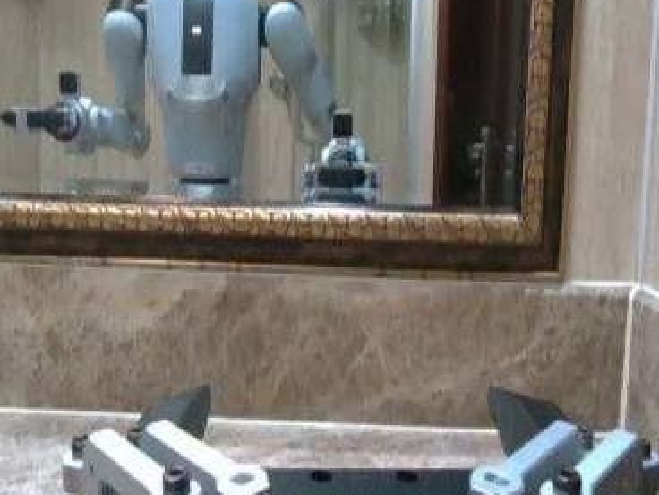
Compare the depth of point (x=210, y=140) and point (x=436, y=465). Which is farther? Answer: Point (x=210, y=140).
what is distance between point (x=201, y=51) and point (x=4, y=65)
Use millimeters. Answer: 1894 millimeters.
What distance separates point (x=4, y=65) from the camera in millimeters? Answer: 2777 millimeters.
